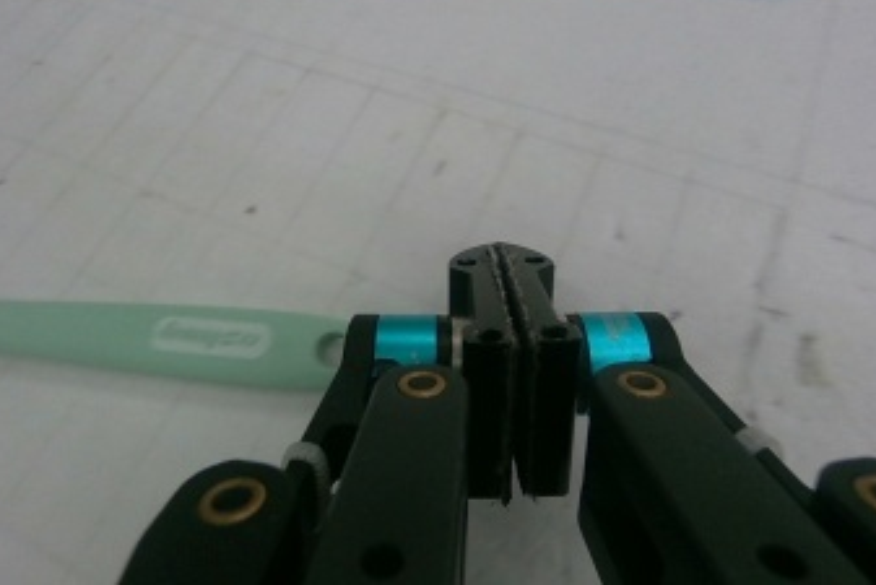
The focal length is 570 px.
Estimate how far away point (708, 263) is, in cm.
11.5
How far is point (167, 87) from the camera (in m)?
0.15
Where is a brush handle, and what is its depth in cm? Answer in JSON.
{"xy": [250, 347], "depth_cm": 11.6}
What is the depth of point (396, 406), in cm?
6.2
